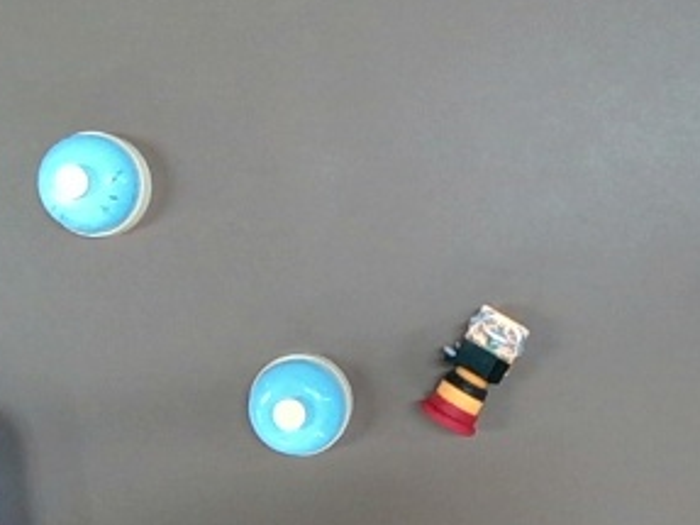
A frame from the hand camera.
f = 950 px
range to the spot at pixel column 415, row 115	0.585m
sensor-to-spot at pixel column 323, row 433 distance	0.564m
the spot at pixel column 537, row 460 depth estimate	0.580m
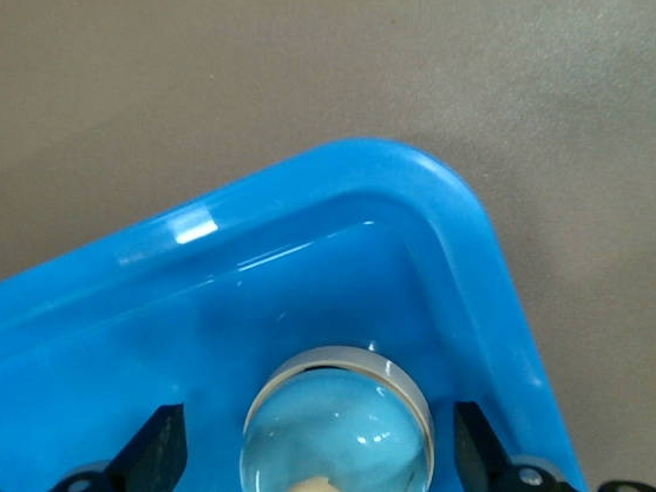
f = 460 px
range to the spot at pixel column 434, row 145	0.148m
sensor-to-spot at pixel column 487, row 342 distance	0.121m
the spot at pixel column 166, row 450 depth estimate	0.137m
